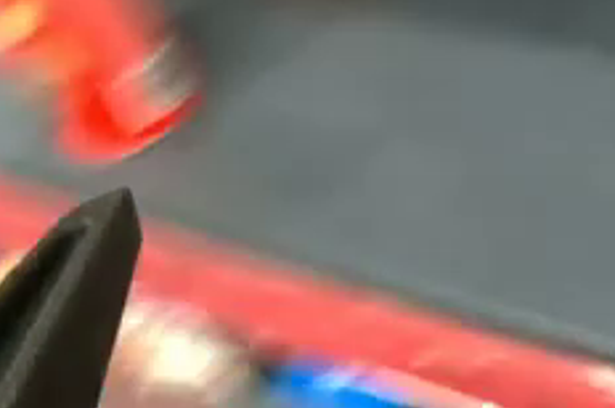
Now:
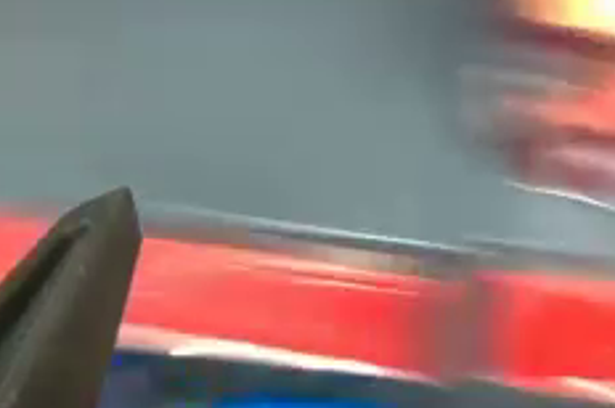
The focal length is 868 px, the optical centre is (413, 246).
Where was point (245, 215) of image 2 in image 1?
[594, 337]
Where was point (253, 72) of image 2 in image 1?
[608, 199]
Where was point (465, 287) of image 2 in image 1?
out of view
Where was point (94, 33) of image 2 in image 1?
[474, 149]
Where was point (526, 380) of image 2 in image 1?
out of view
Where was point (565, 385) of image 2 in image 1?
out of view
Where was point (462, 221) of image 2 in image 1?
out of view
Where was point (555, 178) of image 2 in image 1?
out of view
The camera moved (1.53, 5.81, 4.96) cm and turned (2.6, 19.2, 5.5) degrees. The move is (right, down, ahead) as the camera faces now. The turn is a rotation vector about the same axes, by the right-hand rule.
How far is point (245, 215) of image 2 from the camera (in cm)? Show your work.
In image 1: (594, 337)
Lens distortion: small
Corrected for the turn = (594, 337) rotated by (-2.6, -19.2, -5.5) degrees = (310, 372)
Parallax in y = 372 - 215 = 157 px
Pixels from centre = 372 - 246 = 126 px
Depth = (focal length * move down - pixels from centre * move ahead) / parallax = (868 * 5.81 - 126 * 4.96) / 157 = (5043.08 - 624.96) / 157 = 4418.12 / 157 = 28.1 cm
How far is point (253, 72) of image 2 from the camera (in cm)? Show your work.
In image 1: (608, 199)
Lens distortion: small
Corrected for the turn = (608, 199) rotated by (-2.6, -19.2, -5.5) degrees = (310, 235)
Parallax in y = 235 - 72 = 163 px
Pixels from centre = 235 - 246 = -11 px
Depth = (focal length * move down - pixels from centre * move ahead) / parallax = (868 * 5.81 - (-11) * 4.96) / 163 = (5043.08 - (-54.56)) / 163 = 5097.64 / 163 = 31.3 cm
